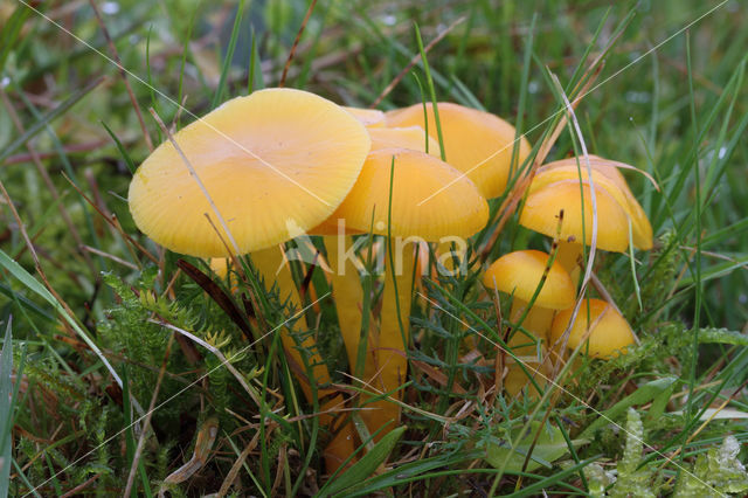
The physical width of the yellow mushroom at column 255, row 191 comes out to 43 mm.
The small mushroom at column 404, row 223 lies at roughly 162 mm from the camera.
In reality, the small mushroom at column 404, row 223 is 27 mm wide.
